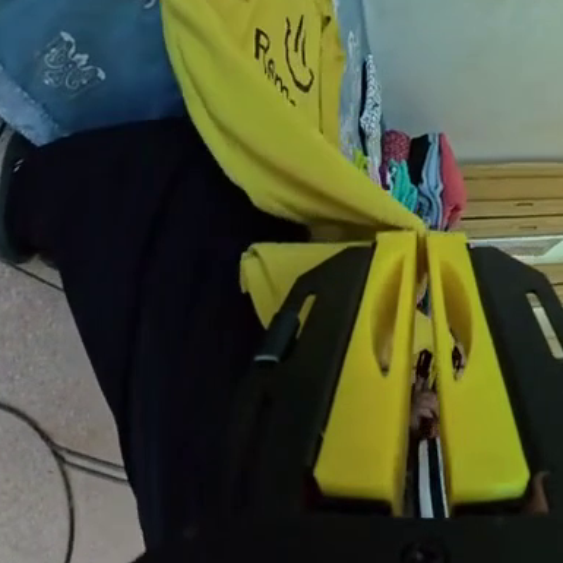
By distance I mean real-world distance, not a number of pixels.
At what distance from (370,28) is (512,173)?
111.3cm

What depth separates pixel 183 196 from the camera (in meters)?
0.387

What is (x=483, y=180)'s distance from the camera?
6.212 feet

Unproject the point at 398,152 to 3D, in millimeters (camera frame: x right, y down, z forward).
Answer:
(464, -532, 1580)

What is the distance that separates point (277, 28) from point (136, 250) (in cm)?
35.3

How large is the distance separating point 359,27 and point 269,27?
2.901 ft

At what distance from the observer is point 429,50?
1.353 metres

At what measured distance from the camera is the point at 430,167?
4.979 feet

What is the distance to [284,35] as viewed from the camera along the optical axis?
1.746 ft

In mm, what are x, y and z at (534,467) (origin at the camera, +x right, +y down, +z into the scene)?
(40, 33, 56)

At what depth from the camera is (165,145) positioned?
423 millimetres

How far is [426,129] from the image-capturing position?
5.855 feet

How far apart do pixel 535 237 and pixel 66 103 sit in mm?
1925

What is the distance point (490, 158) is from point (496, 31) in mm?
850

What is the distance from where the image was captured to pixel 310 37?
65.6 cm

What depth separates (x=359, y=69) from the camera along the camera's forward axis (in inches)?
46.71

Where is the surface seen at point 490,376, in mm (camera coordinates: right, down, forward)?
(40, 19, 71)

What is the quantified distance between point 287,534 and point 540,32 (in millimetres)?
1715
